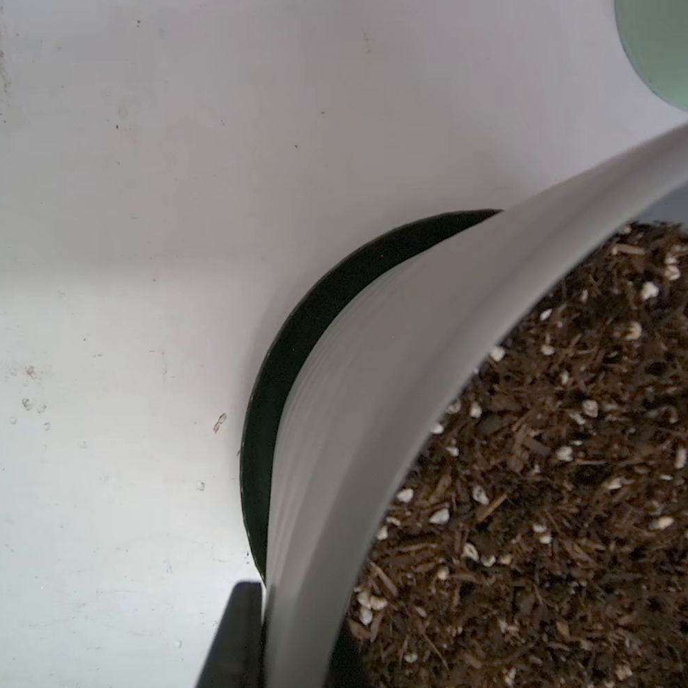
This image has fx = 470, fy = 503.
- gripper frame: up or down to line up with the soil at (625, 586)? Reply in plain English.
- In gripper coordinates, the vertical direction toward the soil at (625, 586) is down.
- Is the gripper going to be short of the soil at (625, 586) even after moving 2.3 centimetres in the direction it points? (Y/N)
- Y
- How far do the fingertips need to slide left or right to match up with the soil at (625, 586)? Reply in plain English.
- The left-right offset of the soil at (625, 586) with respect to the end effector is 4.2 inches to the right.
